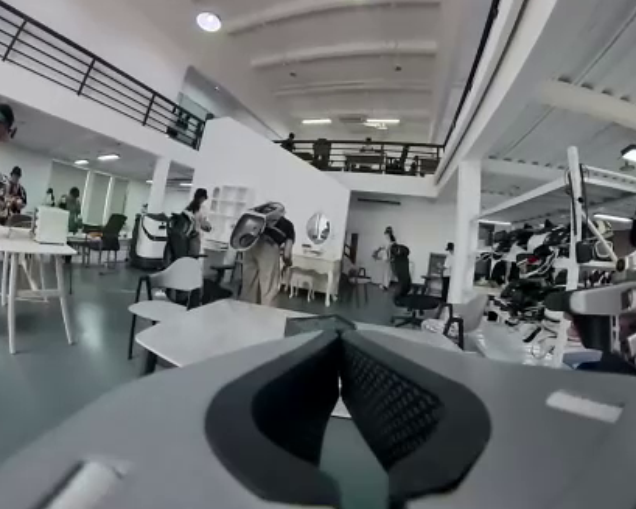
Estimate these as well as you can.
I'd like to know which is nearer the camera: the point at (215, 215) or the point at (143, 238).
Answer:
The closer one is the point at (143, 238).
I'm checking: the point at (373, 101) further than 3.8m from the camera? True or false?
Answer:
true
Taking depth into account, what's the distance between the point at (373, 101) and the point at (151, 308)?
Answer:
Roughly 9.16m in a straight line.
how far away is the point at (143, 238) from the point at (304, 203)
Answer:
roughly 3.46m
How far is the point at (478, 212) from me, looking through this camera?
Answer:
Approximately 2.80m.
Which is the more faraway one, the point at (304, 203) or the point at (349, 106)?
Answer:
The point at (349, 106).
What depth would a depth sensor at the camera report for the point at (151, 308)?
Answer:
I'd say 1.67m.
